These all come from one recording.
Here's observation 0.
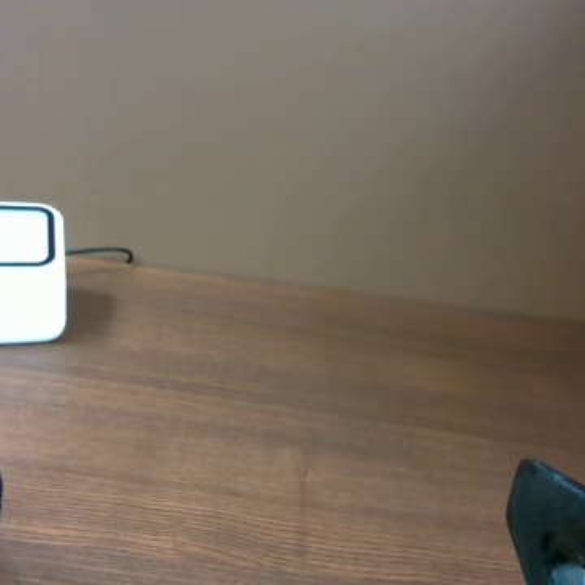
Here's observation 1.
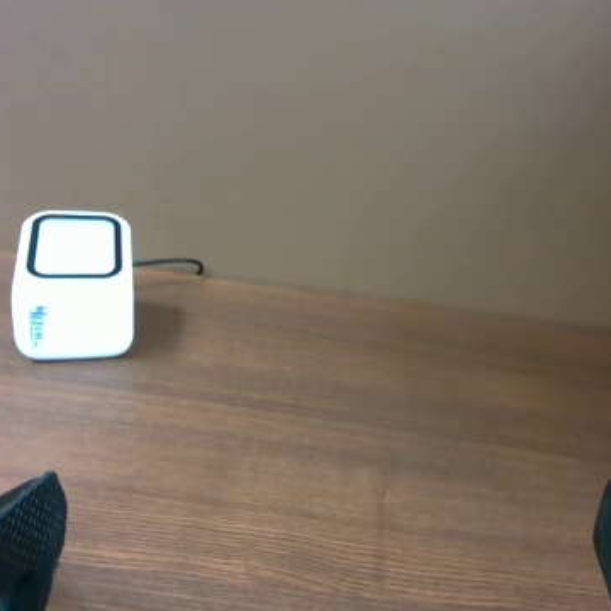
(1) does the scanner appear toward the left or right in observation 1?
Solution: Left
